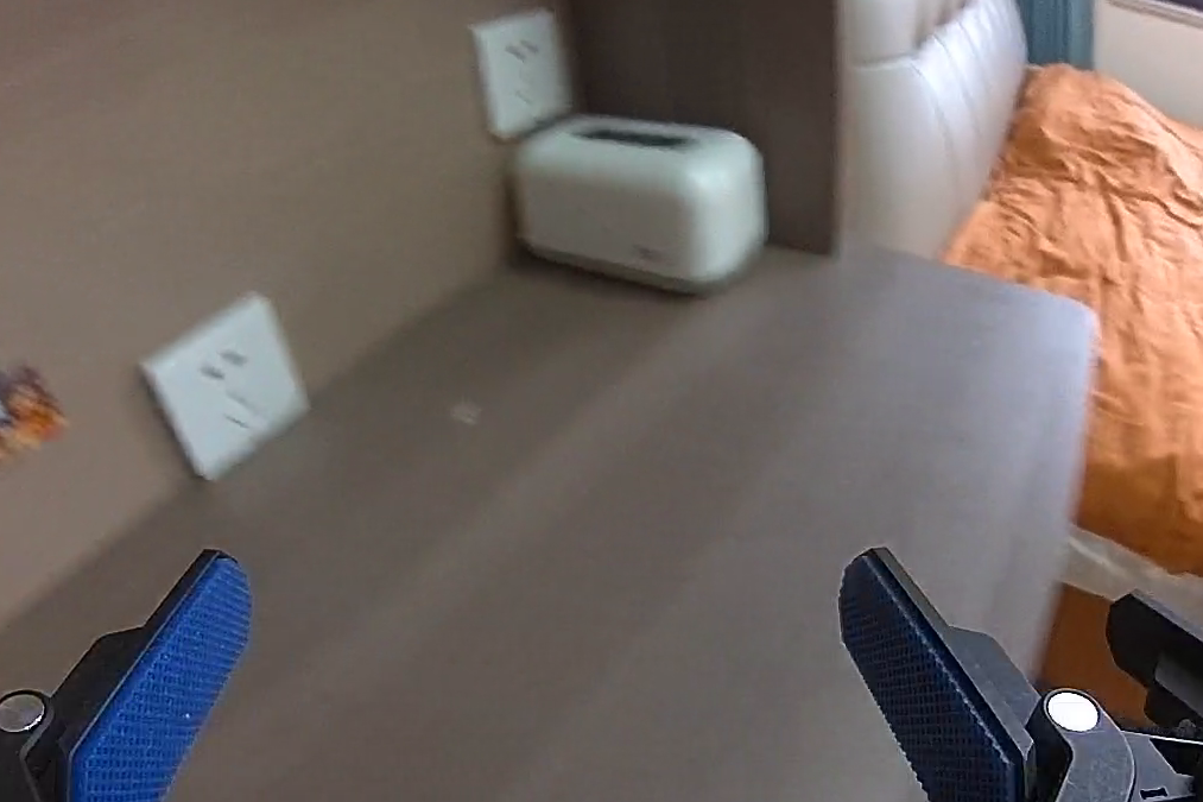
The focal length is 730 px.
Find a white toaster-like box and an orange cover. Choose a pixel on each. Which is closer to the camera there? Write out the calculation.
White toaster-like box: pixel (625, 197), depth: about 46.8 cm
Orange cover: pixel (1139, 223), depth: about 94.4 cm
Compare the depths: 46.8 < 94.4
Closer: white toaster-like box
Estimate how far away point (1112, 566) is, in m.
0.590
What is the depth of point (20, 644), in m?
0.307
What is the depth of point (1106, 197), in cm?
103.2
